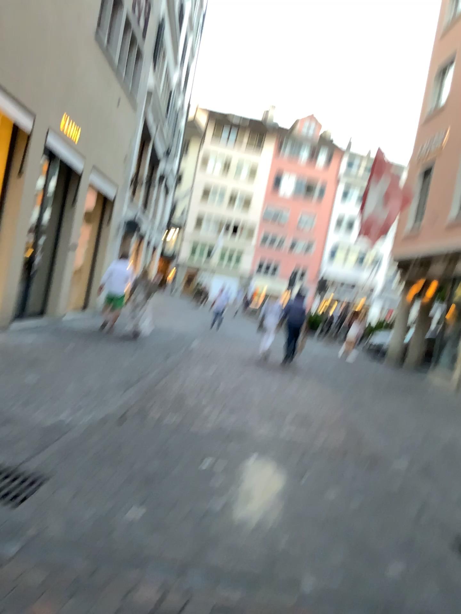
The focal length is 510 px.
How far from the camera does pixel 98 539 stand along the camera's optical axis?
2.26m

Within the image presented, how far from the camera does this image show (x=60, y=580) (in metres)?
2.34

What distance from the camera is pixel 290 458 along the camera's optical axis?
337 centimetres

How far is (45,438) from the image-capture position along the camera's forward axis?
346 centimetres

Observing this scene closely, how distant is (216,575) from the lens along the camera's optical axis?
2.29 m

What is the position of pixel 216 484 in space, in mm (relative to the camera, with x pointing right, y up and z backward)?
(-79, -1068, -2953)

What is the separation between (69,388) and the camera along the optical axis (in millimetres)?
4328

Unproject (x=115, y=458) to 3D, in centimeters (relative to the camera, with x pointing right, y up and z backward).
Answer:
(-72, -99, -319)

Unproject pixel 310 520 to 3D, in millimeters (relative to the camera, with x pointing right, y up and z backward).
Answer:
(418, -1151, -2664)

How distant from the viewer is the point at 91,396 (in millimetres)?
4246

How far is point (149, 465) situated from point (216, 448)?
1.68 ft

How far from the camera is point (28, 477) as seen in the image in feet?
9.52

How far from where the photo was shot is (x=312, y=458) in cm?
339

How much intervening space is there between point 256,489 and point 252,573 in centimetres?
69
